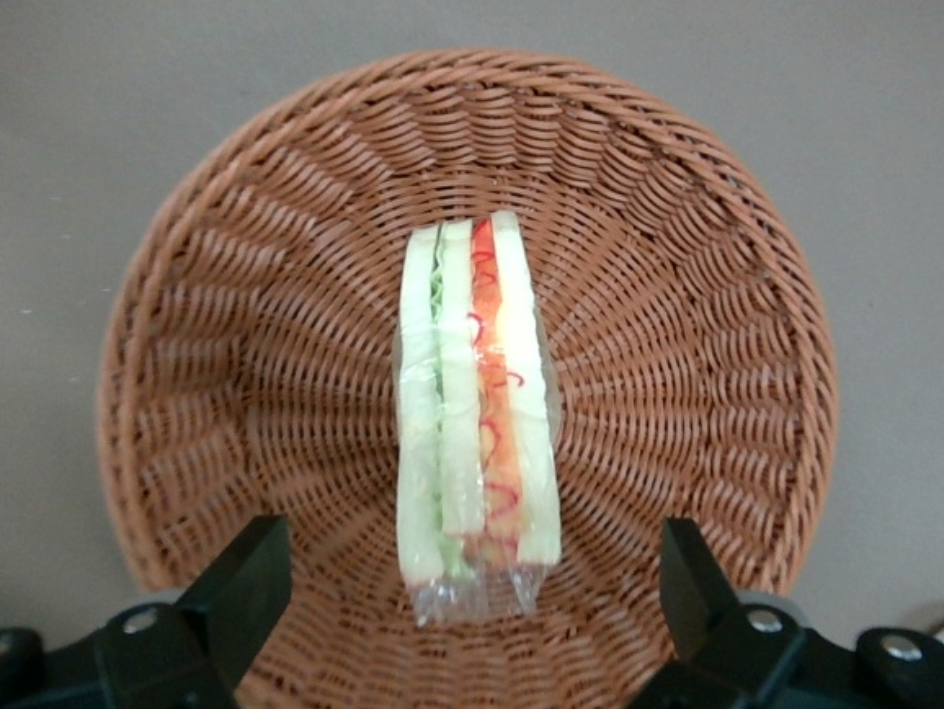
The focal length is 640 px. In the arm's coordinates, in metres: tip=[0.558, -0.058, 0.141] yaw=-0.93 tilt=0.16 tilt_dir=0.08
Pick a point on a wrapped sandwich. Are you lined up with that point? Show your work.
Wrapped sandwich: at (476, 415)
Going straight down, the gripper lands at: (478, 499)
Offset right in the image ~ 0.000 m
Offset up in the image ~ 0.023 m
Image right, in the arm's axes = (cos(yaw), sin(yaw)) = (cos(-0.93), sin(-0.93)) = (0.598, -0.802)
Image up, in the arm's axes = (-sin(yaw), cos(yaw)) = (0.802, 0.598)
Move = offset right * image right + offset up * image up = 0.000 * (0.598, -0.802) + 0.023 * (0.802, 0.598) = (0.018, 0.014) m
Goal = tip + move = (0.558, -0.058) + (0.018, 0.014) = (0.576, -0.044) m
Distance to move = sqrt(0.018**2 + 0.014**2) = 0.023 m
Lined up (within 0.02 m)? 0.023 >= 0.02, so no
